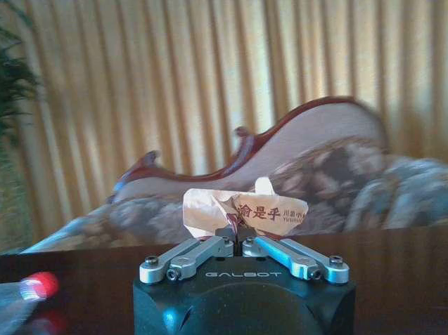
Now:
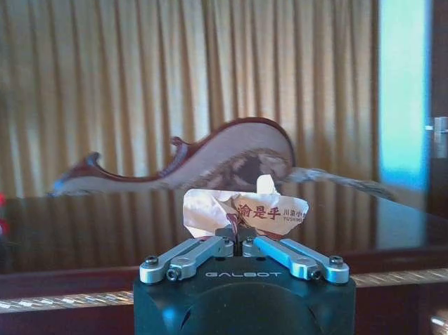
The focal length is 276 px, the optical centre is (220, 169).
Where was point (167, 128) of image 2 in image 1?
[226, 117]
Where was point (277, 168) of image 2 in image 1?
[373, 160]
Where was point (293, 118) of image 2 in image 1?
[375, 91]
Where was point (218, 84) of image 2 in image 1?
[280, 59]
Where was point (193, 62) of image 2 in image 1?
[251, 36]
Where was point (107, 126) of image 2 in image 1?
[161, 118]
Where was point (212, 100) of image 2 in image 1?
[274, 79]
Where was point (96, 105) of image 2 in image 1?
[148, 97]
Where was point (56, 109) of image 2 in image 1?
[109, 105]
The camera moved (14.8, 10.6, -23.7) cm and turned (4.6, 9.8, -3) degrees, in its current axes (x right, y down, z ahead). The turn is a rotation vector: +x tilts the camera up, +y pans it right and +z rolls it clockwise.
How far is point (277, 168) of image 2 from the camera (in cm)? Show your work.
Same point in image 1: (373, 160)
Lens distortion: small
Corrected for the turn = (373, 160) rotated by (-4.6, -9.8, 3) degrees = (316, 188)
Parallax in x = 316 - 277 = 39 px
Pixels from centre = 316 - 220 = 96 px
Depth = (focal length * move right - pixels from centre * move ahead) / parallax = (276 * 14.8 - 96 * (-23.7)) / 39 = (4084.8 - (-2275.2)) / 39 = 6360 / 39 = 163.1 cm
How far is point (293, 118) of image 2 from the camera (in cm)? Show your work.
Same point in image 1: (375, 91)
Lens distortion: small
Corrected for the turn = (375, 91) rotated by (-4.6, -9.8, 3) degrees = (319, 126)
Parallax in x = 319 - 293 = 26 px
Pixels from centre = 319 - 220 = 99 px
Depth = (focal length * move right - pixels from centre * move ahead) / parallax = (276 * 14.8 - 99 * (-23.7)) / 26 = (4084.8 - (-2346.3)) / 26 = 6431.1 / 26 = 247.4 cm
